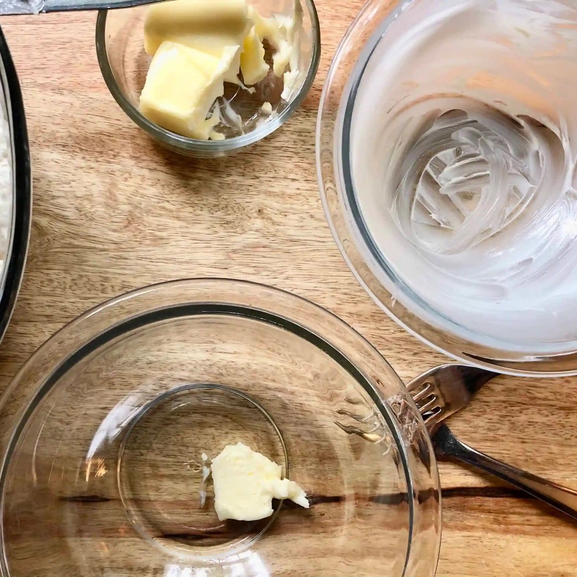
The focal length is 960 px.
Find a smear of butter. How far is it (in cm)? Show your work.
Position in the image: (249, 484)
Opposite edges: (210, 469), (308, 504)
Apparent size = √((308 − 210)² + (504 − 469)²) = 104 px
Real size ≈ 4.4 cm
Depth = focal length × real size / apparent size = 960 × 4.4 / 104 = 40.6 cm
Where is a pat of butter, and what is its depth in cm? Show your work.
Position in the image: (184, 88)
Opposite edges: (169, 130), (198, 50)
Apparent size = √((198 − 169)² + (130 − 50)²) = 85 px
Real size ≈ 3.4 cm
Depth = focal length × real size / apparent size = 960 × 3.4 / 85 = 38.4 cm
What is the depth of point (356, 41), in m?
0.358
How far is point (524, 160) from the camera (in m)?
0.398
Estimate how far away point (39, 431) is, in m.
0.401
